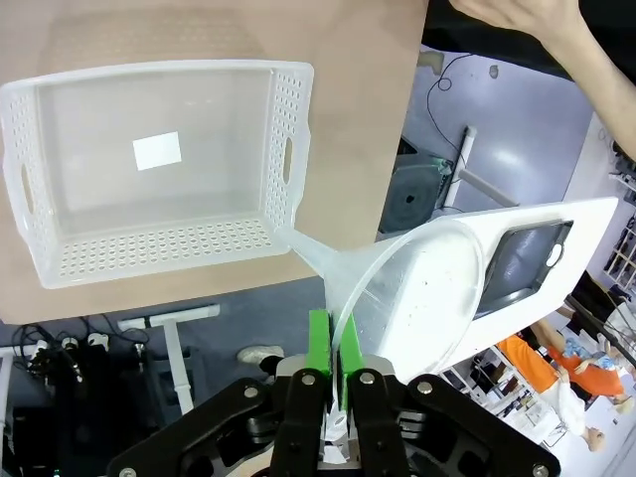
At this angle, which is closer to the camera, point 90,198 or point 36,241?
point 36,241

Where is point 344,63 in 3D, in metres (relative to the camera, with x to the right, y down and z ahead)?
(0.030, -0.217, 0.395)

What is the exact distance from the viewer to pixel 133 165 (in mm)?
353

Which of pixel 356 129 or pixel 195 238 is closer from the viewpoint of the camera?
pixel 195 238

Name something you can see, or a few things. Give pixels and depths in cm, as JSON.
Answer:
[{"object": "funnel", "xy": [417, 288], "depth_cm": 17.0}]

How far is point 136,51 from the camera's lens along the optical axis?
0.951 ft

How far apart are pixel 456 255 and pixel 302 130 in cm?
23.7

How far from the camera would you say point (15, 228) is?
313 mm

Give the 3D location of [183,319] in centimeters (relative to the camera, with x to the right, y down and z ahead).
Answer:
(-64.2, 35.7, 159.0)

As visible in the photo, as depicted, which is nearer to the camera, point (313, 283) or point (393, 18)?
point (393, 18)

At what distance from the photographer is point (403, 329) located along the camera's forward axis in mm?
177

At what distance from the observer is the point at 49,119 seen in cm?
27.9

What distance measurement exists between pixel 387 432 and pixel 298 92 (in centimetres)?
32.5

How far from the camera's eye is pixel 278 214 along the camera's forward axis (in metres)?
0.42

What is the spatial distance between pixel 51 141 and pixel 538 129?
2596mm

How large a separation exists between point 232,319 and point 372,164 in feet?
4.85

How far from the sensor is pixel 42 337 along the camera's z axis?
128.1 cm

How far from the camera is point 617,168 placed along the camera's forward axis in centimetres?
279.7
